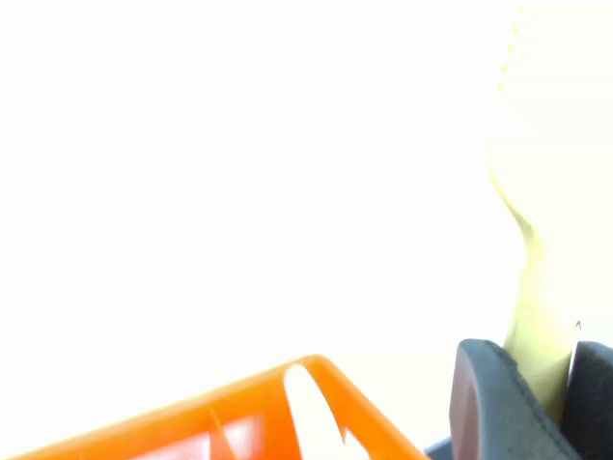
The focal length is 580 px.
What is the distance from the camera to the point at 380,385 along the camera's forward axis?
0.510 meters

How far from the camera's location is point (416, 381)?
0.512 meters

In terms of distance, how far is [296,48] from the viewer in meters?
0.500

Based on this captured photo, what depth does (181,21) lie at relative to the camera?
0.460 m

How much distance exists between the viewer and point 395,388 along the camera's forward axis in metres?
0.503
